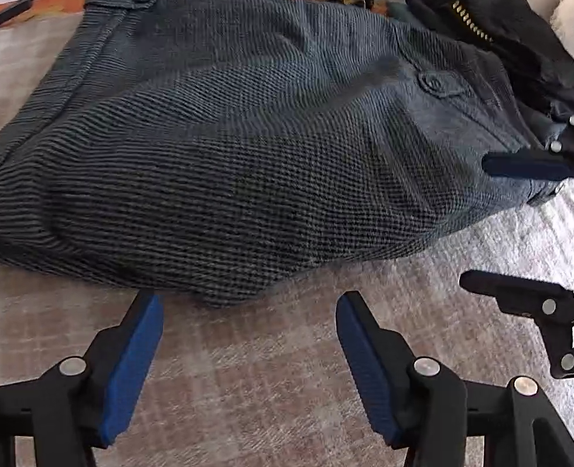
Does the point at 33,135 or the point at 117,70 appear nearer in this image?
the point at 33,135

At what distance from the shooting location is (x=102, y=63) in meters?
0.20

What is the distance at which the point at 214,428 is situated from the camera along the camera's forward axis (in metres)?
0.13

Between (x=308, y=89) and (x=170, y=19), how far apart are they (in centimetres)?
12.5

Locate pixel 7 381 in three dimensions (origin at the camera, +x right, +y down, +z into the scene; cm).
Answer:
(-11.7, 6.8, 11.1)

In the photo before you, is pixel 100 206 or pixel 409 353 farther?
pixel 100 206

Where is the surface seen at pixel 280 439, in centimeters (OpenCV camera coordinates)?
(0.0, 8.7, 13.4)

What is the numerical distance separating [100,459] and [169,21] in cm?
27.6

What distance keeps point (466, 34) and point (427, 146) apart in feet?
0.85

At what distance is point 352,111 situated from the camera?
0.642 ft

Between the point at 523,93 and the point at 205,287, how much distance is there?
0.37 metres

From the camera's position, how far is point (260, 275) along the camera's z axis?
14.5 centimetres

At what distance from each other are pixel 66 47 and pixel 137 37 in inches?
2.10

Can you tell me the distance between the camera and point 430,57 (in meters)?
0.30

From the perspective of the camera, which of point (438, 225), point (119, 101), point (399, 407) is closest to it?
point (399, 407)

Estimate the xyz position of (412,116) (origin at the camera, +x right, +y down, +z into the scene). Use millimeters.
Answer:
(83, -73, 214)

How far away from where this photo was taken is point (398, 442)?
0.217 ft

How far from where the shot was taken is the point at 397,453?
141 mm

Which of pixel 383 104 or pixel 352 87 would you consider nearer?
pixel 383 104

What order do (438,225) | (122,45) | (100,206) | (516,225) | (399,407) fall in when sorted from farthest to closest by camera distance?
(516,225), (122,45), (438,225), (100,206), (399,407)

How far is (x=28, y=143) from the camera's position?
130 mm

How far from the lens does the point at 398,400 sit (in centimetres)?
7.3

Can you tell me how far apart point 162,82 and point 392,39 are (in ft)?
0.74
